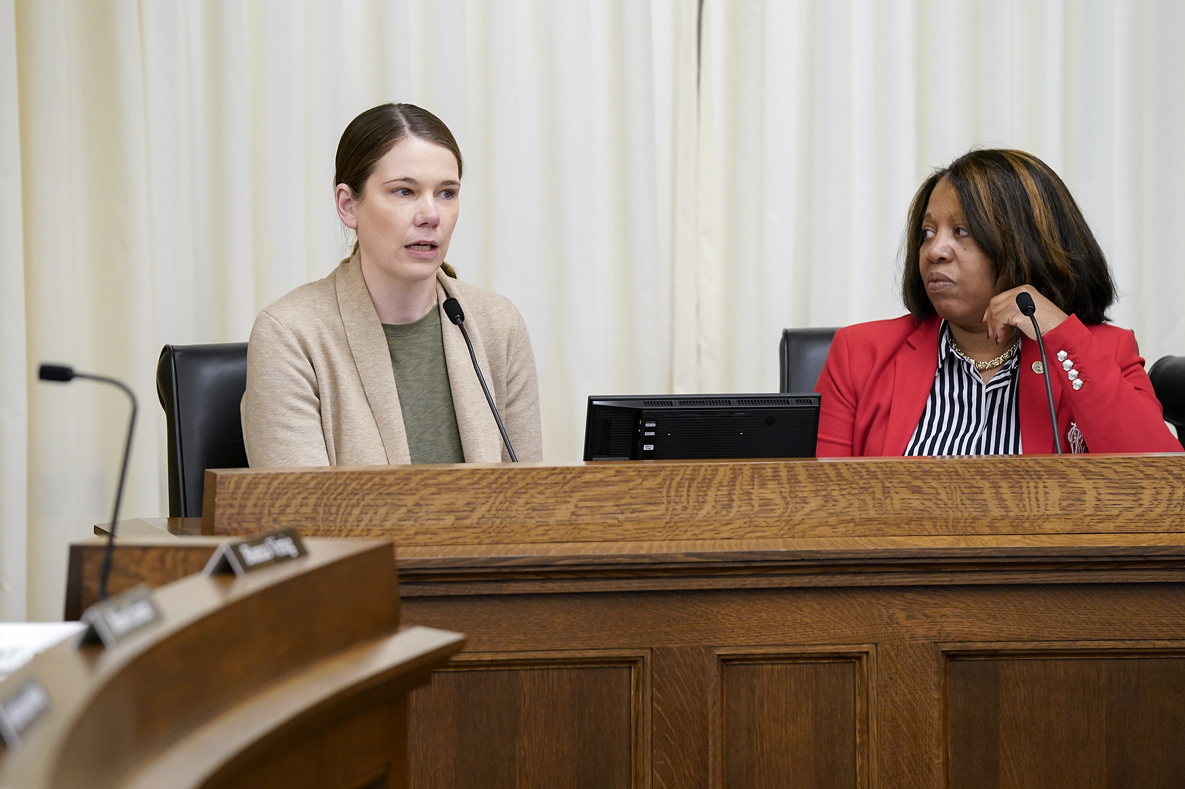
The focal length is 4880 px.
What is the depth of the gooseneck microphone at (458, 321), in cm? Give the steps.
Edge pixels: (448, 298), (514, 461)
Physical size across the view ≈ 22.5 cm
Size in the image = √((514 − 448)² + (461 − 298)²) = 176 px
Distance from the camera = focal length × physical size ÷ size in the image = 4880 × 22.5 ÷ 176 = 623.9 cm
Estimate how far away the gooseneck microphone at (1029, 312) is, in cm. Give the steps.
Edge pixels: (1021, 292), (1062, 451)
Physical size across the view ≈ 20.9 cm
Size in the image = √((1062 − 1021)² + (451 − 292)²) = 164 px
Distance from the camera = focal length × physical size ÷ size in the image = 4880 × 20.9 ÷ 164 = 621.9 cm
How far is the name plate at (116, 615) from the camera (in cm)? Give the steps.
Edge pixels: (84, 639), (156, 603)
Physical size across the view ≈ 5.5 cm
Size in the image = √((156 − 84)² + (639 − 603)²) = 80 px
Distance from the camera = focal length × physical size ÷ size in the image = 4880 × 5.5 ÷ 80 = 335.5 cm
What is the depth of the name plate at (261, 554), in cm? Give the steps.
Edge pixels: (202, 572), (305, 547)
Physical size across the view ≈ 8.8 cm
Size in the image = √((305 − 202)² + (572 − 547)²) = 106 px
Distance from the camera = focal length × physical size ÷ size in the image = 4880 × 8.8 ÷ 106 = 405.1 cm
